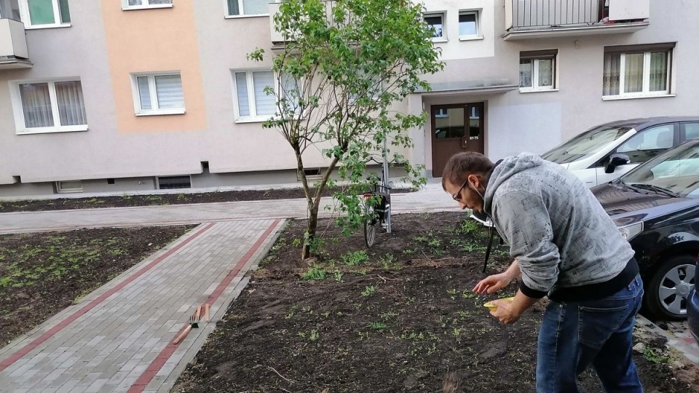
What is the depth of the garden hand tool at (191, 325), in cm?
427.0
